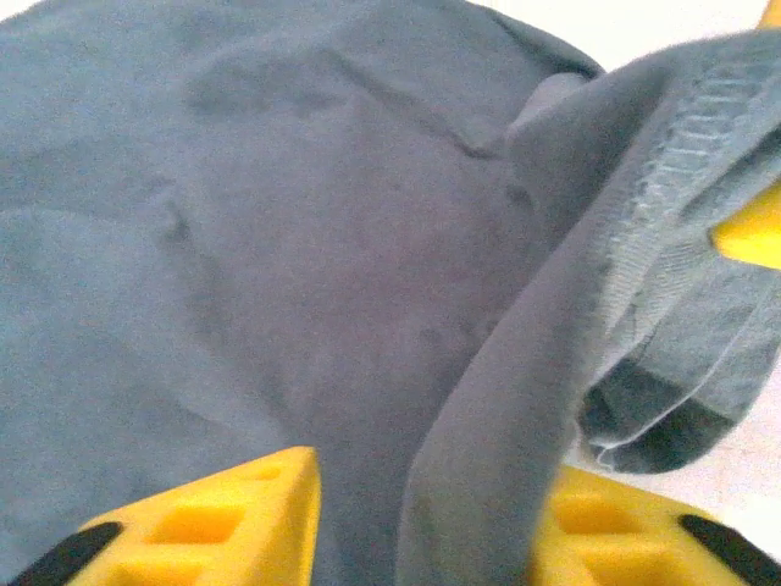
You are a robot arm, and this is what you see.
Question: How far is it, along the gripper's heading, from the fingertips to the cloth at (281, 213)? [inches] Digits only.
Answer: 6.2

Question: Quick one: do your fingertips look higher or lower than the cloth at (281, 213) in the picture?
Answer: lower

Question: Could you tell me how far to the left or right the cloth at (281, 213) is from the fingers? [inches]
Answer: left: 2.2

